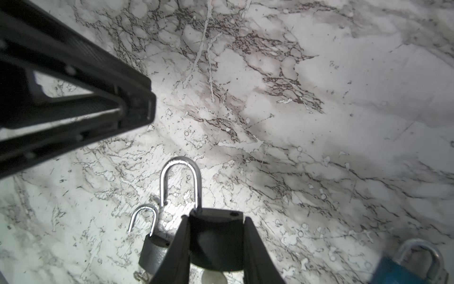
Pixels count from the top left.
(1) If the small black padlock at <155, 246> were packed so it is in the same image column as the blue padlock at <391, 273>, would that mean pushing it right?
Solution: yes
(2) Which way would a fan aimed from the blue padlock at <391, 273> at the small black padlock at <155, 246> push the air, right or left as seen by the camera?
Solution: left
